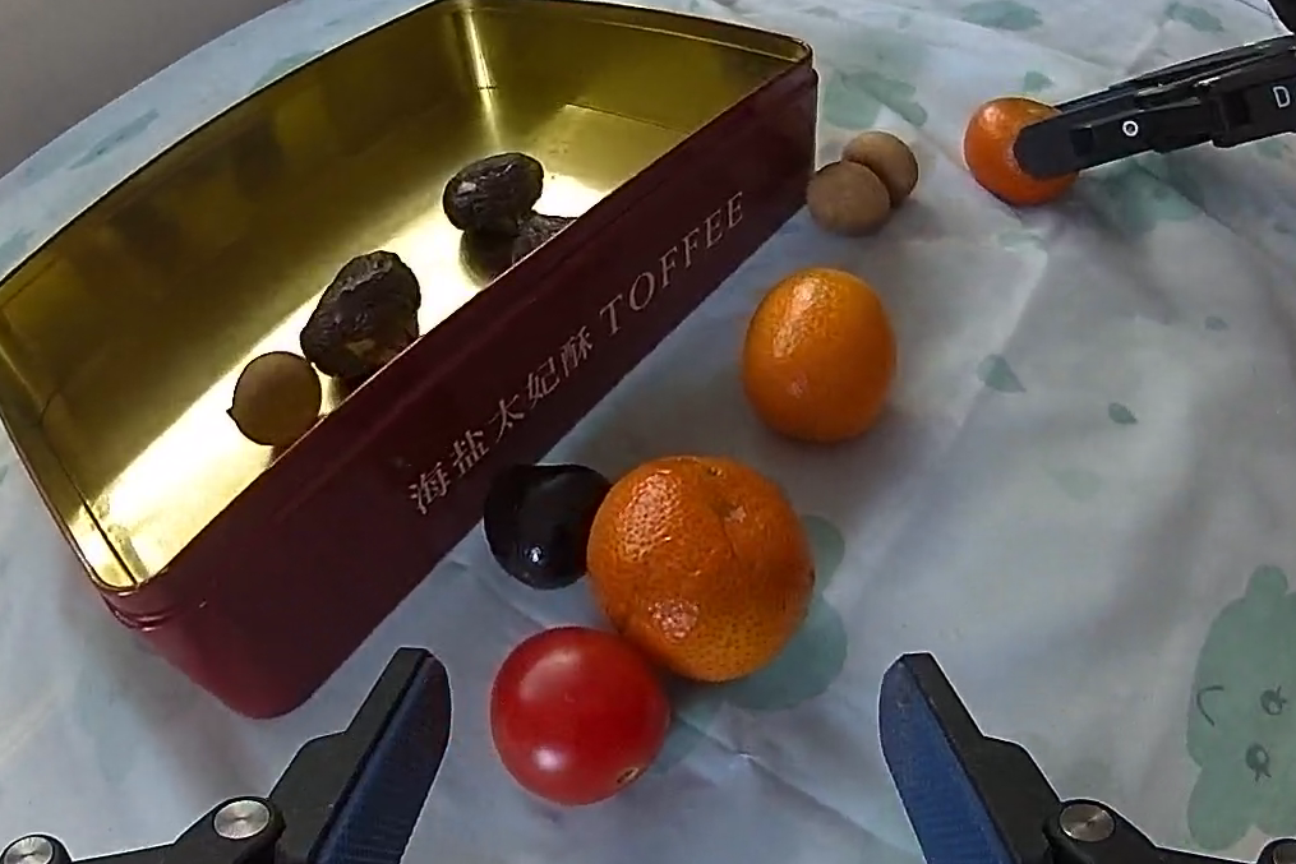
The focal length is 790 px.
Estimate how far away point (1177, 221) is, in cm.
22.8
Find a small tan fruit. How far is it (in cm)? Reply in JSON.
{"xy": [847, 199], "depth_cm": 21.8}
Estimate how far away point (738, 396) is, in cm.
19.3
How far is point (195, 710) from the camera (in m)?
0.147
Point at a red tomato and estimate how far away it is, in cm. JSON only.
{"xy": [577, 711], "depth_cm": 12.1}
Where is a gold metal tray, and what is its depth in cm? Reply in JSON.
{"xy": [116, 343], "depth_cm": 23.2}
